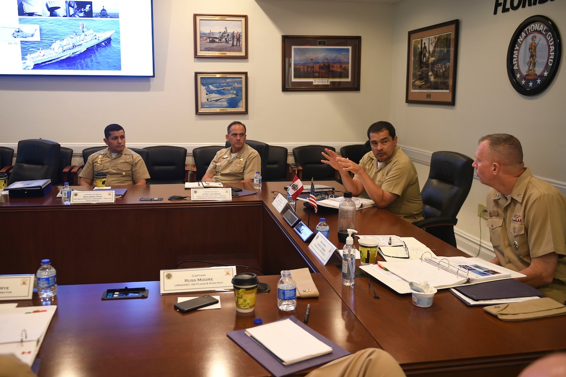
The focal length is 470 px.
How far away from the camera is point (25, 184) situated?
122 inches

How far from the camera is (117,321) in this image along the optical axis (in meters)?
1.38

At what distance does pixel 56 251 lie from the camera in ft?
9.43

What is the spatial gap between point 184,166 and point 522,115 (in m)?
2.99

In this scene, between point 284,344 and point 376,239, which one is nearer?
point 284,344

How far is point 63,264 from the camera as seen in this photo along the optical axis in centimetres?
289

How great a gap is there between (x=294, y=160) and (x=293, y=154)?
22cm

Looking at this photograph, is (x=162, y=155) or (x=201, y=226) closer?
(x=201, y=226)

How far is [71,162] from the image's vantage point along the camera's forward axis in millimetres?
4664

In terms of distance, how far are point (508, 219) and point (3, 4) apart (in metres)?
4.85

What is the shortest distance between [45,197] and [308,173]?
2.72m

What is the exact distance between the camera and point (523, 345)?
1.28 meters

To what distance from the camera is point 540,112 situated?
3294 millimetres

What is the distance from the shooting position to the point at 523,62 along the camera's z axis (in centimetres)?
343

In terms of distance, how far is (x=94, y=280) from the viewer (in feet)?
9.73

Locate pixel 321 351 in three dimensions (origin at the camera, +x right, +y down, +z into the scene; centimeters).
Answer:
(10, 42, 123)

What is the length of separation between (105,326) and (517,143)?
177 centimetres

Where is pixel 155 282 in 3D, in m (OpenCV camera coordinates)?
(-0.46, 0.34, 1.69)

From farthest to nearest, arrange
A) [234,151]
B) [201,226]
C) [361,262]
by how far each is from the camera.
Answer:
[234,151], [201,226], [361,262]

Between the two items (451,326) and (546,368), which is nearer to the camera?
(546,368)

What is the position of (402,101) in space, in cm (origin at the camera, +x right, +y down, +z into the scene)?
(135, -98, 529)

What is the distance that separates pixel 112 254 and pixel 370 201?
167cm

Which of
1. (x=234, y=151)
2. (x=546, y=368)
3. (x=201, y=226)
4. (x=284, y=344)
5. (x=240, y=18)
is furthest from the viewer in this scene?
(x=240, y=18)
